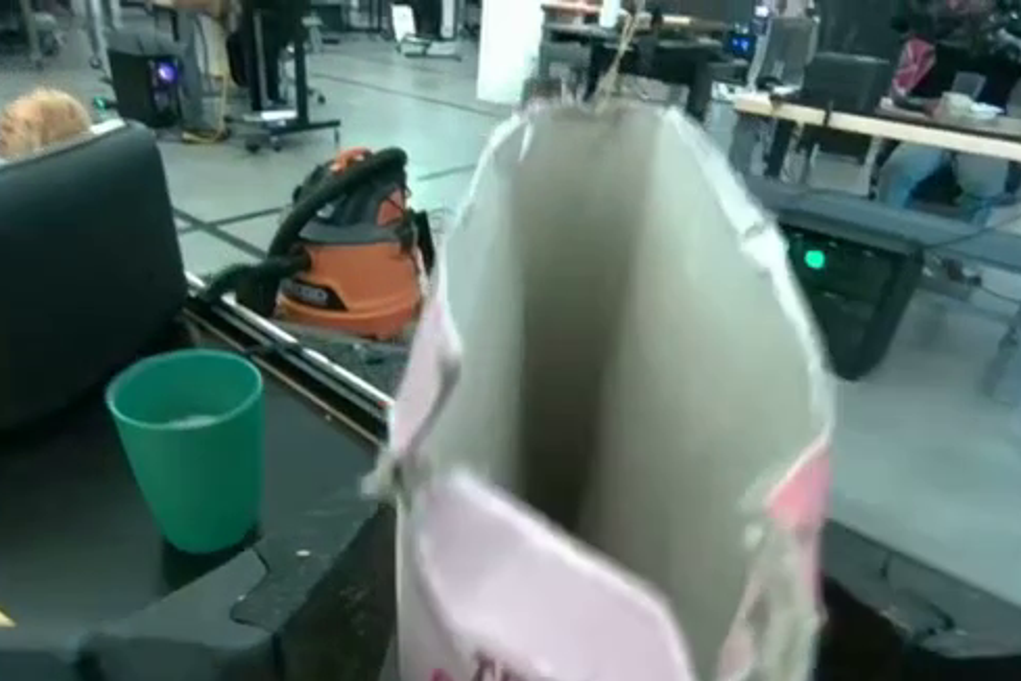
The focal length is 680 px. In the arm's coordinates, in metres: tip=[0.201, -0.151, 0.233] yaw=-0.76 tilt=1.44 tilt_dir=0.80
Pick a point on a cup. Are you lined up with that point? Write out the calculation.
Cup: pixel (188, 395)
Going straight down, the gripper lands: below the picture
Gap right in the picture ~ -0.182 m
Gap up in the picture ~ 0.261 m
Picture right, in the arm's axes = (cos(yaw), sin(yaw)) = (cos(-0.76), sin(-0.76)) = (0.725, -0.689)
Picture up, in the arm's axes = (-sin(yaw), cos(yaw)) = (0.689, 0.725)
Move = gap right * picture right + gap up * picture up = -0.182 * (0.725, -0.689) + 0.261 * (0.689, 0.725) = (0.048, 0.315) m
Target = tip + move = (0.201, -0.151) + (0.048, 0.315) = (0.249, 0.164) m
Distance to move = sqrt(0.048**2 + 0.315**2) = 0.319 m
Lined up (within 0.02 m)? 0.319 >= 0.02, so no
